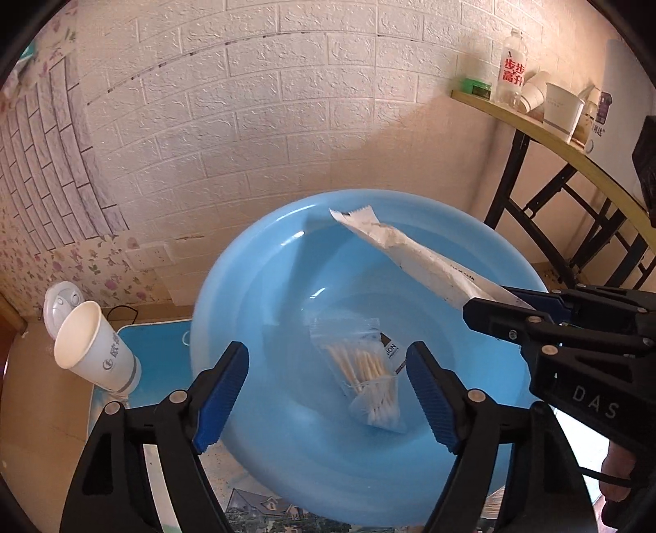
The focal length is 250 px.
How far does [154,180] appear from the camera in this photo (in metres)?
0.485

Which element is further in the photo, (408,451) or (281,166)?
(281,166)

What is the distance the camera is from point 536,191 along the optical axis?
17.10 inches

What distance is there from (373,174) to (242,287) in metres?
0.513

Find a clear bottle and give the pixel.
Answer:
(511, 70)

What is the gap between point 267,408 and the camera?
13.4 cm

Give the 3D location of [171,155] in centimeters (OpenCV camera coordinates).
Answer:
(-36.2, -28.4, 45.3)

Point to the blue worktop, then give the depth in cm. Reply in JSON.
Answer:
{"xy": [160, 349], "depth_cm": 21.9}

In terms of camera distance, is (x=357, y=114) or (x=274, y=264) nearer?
(x=274, y=264)

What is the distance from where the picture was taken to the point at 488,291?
0.131 meters

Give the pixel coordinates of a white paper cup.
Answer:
[96,349]

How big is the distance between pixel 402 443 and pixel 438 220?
19.9cm

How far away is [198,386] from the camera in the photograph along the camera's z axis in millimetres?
75

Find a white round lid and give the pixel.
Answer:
(62,299)

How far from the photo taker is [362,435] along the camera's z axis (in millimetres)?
166

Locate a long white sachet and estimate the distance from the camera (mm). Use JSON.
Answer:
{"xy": [410, 250], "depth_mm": 161}

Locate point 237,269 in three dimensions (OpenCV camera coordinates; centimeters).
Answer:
(-6.4, -0.6, 17.1)

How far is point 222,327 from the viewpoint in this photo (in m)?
0.142

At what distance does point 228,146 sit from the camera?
0.474 meters

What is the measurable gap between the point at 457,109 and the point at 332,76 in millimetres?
309

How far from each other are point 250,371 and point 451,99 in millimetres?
654

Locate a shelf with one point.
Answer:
(552,139)

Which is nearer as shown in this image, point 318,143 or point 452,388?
point 452,388
